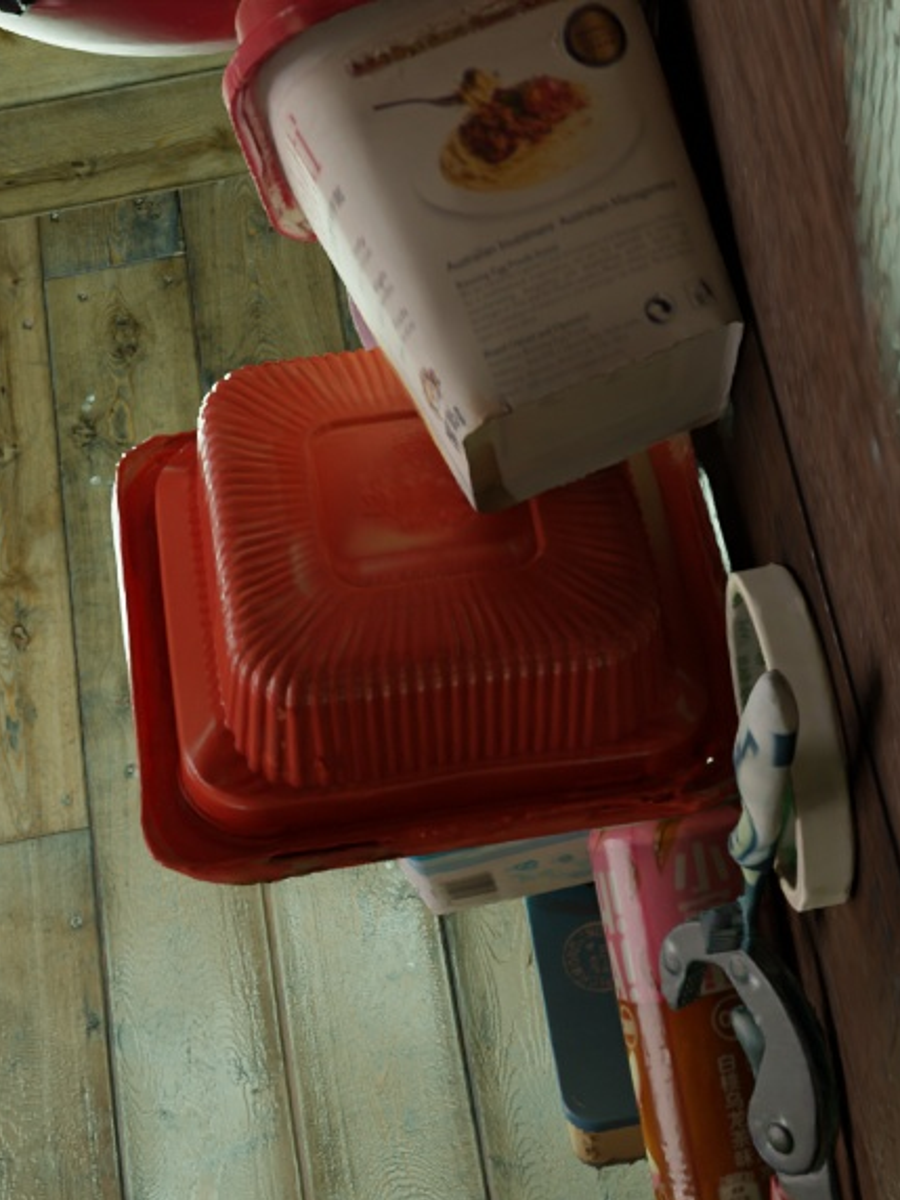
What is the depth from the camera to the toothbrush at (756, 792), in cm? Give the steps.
Edge pixels: (770, 670), (748, 944)
Real span across the view ~ 6.7 cm
Apparent span = sqrt((770 - 748)**2 + (944 - 670)**2) = 275 px
Focal length ~ 1930 px
Depth = focal length * real span / apparent span = 1930 * 6.7 / 275 = 47.0 cm
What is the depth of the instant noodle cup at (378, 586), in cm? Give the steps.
Edge pixels: (122, 617), (722, 617)
Real span across the view ~ 17.7 cm
Apparent span = 722 - 122 = 600 px
Depth = focal length * real span / apparent span = 1930 * 17.7 / 600 = 56.9 cm
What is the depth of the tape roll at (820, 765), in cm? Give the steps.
Edge pixels: (756, 568), (831, 907)
Real span across the view ~ 8.7 cm
Apparent span = sqrt((831 - 756)**2 + (907 - 568)**2) = 347 px
Depth = focal length * real span / apparent span = 1930 * 8.7 / 347 = 48.4 cm
